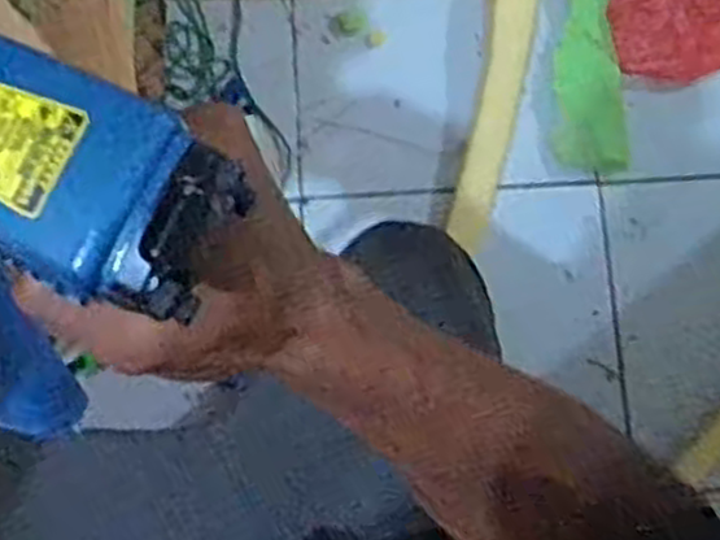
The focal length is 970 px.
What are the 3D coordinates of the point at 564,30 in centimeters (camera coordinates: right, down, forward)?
(20.3, -23.8, 94.4)

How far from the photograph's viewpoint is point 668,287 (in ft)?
3.030

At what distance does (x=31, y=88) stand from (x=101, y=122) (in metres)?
0.018

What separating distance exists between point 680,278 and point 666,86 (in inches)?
7.39

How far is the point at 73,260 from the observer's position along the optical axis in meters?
0.216

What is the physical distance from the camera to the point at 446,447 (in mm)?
390

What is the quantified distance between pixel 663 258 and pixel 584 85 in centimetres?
18.5

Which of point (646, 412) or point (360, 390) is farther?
point (646, 412)

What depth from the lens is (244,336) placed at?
31.6cm

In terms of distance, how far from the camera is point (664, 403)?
904 mm

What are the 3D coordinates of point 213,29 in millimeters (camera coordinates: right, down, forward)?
(-148, -243, 964)

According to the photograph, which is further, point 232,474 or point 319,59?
point 319,59

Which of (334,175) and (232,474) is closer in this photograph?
(232,474)

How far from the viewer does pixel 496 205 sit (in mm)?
924

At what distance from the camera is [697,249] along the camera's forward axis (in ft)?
3.041

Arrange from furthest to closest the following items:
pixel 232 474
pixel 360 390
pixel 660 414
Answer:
pixel 660 414, pixel 232 474, pixel 360 390

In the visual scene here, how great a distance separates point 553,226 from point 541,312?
0.084m

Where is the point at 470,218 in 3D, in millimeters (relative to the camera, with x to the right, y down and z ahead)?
(105, -50, 924)

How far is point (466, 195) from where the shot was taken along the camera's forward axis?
0.930 m

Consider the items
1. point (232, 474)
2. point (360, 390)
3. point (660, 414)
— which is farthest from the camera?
point (660, 414)

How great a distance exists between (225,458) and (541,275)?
0.389m

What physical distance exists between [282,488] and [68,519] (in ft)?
0.446

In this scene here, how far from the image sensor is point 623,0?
940 mm
